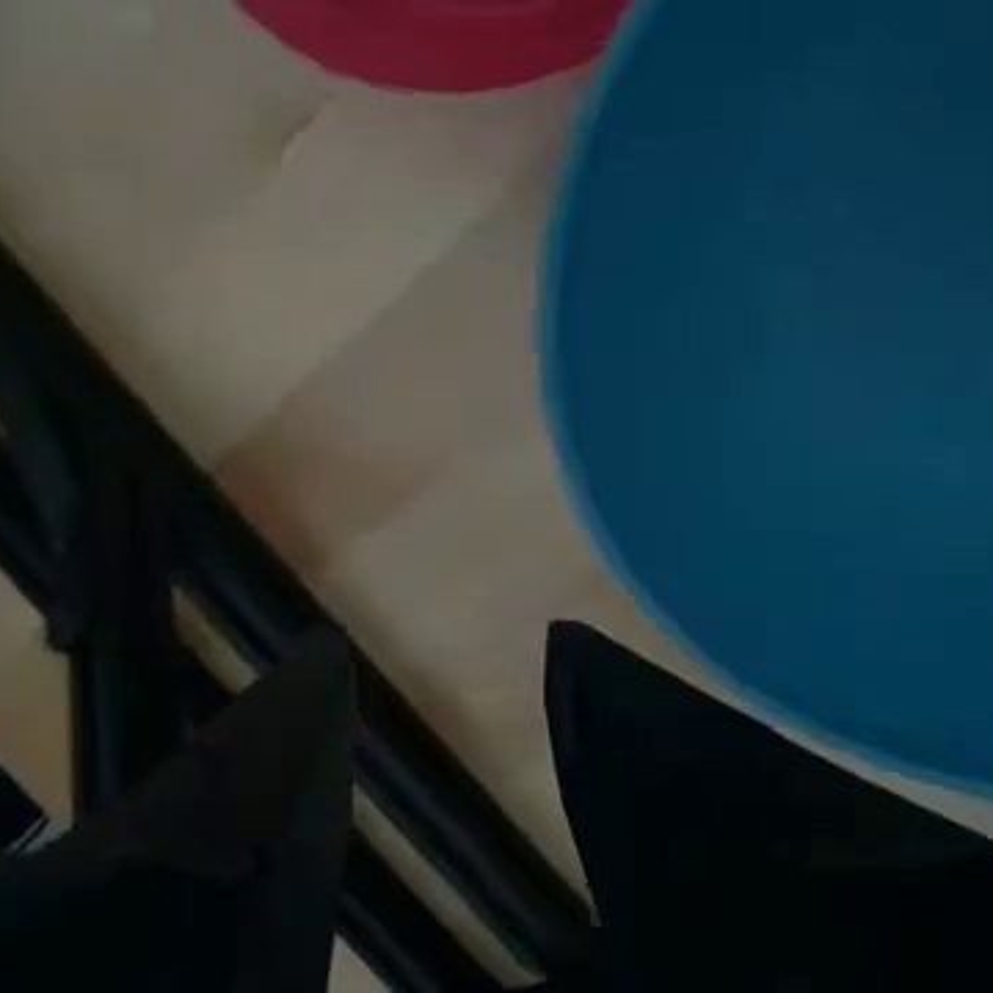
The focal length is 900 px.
The distance separating the blue bowl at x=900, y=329 from the fingertips is 12.7 cm.
